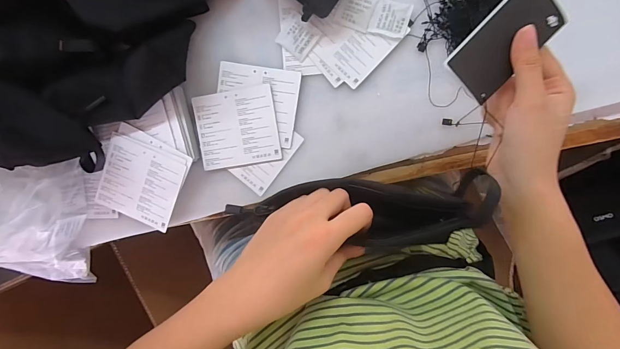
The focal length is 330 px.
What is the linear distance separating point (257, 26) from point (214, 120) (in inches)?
4.80

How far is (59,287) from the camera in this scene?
0.95 m

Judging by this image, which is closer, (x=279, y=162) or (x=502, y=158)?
(x=502, y=158)

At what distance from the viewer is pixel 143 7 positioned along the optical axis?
1.098 ft

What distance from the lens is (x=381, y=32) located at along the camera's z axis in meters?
0.37

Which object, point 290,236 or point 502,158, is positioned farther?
point 502,158

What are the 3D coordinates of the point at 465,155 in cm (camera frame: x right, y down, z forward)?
(18.0, -2.2, 38.0)

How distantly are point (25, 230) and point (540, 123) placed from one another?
53.4cm

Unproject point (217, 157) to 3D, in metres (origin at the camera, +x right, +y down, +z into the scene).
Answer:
(-0.114, -0.021, 0.403)

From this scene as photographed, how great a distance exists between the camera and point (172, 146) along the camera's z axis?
1.273ft

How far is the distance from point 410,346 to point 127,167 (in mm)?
363

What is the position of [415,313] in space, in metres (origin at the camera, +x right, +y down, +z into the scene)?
(0.091, 0.120, 0.282)

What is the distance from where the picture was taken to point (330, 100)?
1.256ft

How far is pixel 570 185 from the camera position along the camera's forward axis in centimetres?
57.6

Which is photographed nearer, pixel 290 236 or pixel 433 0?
pixel 290 236

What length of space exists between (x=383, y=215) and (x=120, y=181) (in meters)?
0.32

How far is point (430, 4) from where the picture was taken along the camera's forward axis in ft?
1.18

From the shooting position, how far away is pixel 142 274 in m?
0.61

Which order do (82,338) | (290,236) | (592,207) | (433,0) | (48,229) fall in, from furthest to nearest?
(82,338) > (592,207) > (48,229) > (433,0) > (290,236)

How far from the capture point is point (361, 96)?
0.38 meters

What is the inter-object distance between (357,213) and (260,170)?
17.6 centimetres

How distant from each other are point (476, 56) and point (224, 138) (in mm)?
280

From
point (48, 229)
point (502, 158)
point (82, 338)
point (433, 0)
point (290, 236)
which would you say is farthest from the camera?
point (82, 338)
